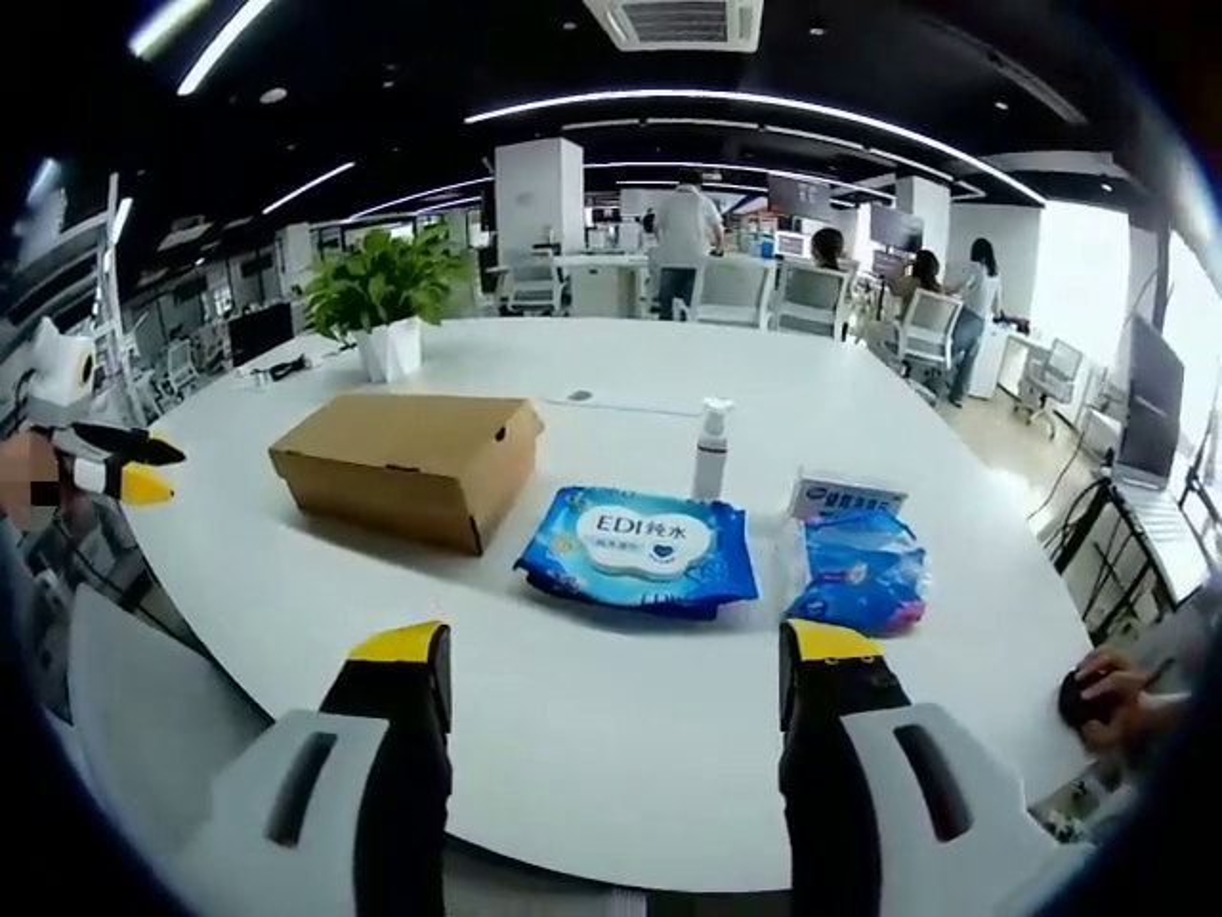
How long do you think the blue wipes pack at <663, 554> is?
1. 17.7 cm
2. 9.2 cm
1
How far would I have to move to get from the small spray bottle at <711, 447> to the blue wipes pack at <663, 554> in a straight line?
1. 34.8 cm
2. 19.3 cm
3. 6.0 cm
4. 10.7 cm
4
Identify whichever of the blue wipes pack at <663, 554> and the leafy plant lies farther from the camera.
1. the leafy plant
2. the blue wipes pack
1
